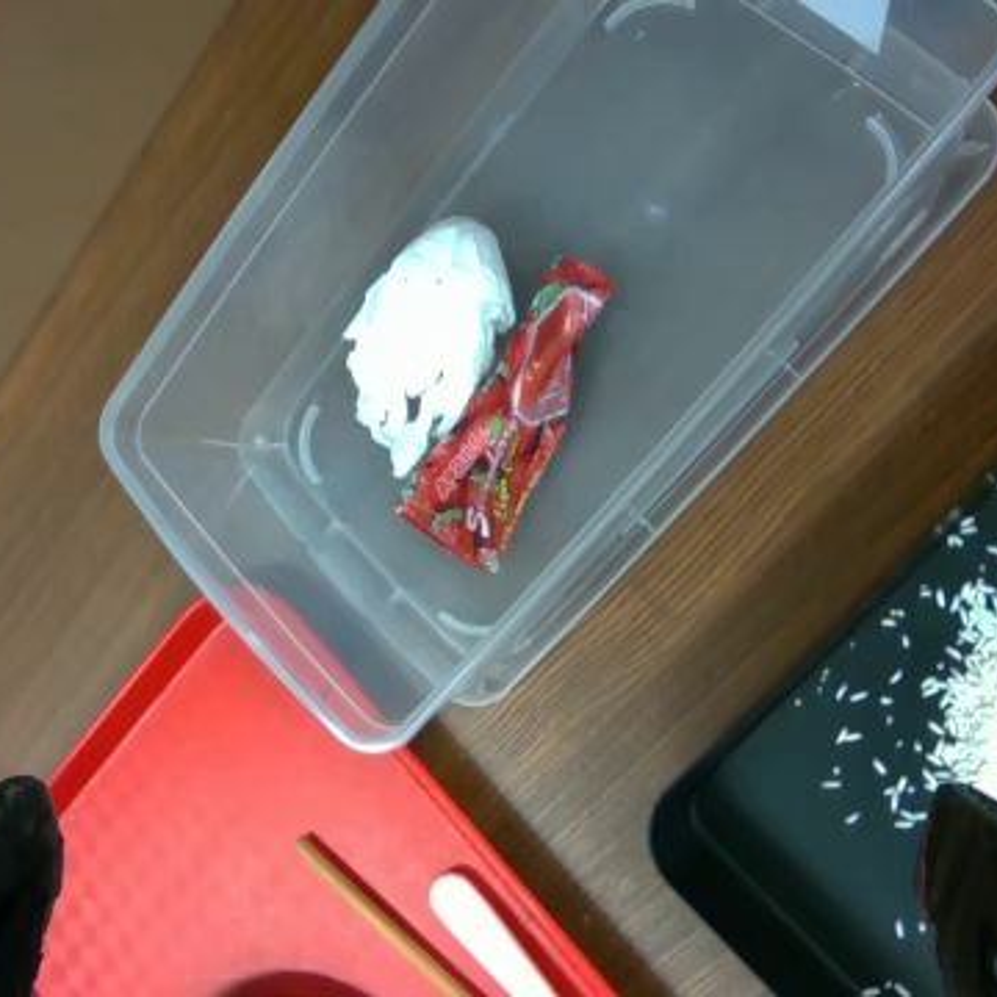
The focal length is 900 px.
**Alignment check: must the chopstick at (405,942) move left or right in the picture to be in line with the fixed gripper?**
right

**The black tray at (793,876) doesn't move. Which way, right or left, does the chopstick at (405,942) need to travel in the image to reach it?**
right

